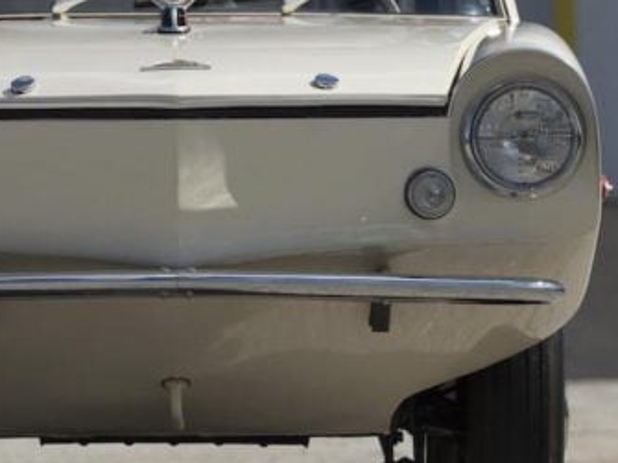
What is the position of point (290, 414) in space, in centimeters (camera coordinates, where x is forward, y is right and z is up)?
(1032, -3, -34)

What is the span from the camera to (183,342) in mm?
9773

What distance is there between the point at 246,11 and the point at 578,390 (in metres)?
9.13

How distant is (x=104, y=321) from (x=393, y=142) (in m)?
0.60

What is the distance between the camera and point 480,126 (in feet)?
31.9

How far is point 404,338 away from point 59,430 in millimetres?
872

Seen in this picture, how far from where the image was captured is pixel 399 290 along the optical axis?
9.52 metres

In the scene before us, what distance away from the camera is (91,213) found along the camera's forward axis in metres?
9.59

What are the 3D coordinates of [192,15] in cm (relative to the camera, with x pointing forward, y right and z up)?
(1136, -24, 45)

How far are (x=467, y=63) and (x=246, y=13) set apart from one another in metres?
1.60

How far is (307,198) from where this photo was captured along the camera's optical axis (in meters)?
9.63

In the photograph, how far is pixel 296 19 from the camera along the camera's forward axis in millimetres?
11351

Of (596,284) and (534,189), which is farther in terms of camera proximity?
(596,284)

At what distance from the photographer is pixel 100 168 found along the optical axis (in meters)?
9.59

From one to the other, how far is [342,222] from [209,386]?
57cm

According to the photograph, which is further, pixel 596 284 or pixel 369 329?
pixel 596 284

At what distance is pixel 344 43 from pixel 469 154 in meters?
0.80

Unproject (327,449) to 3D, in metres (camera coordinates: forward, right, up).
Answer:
(17.61, 0.06, -0.70)

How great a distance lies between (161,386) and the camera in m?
10.1

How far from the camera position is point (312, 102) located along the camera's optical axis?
9.64 metres

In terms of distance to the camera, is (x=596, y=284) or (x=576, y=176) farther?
(x=596, y=284)
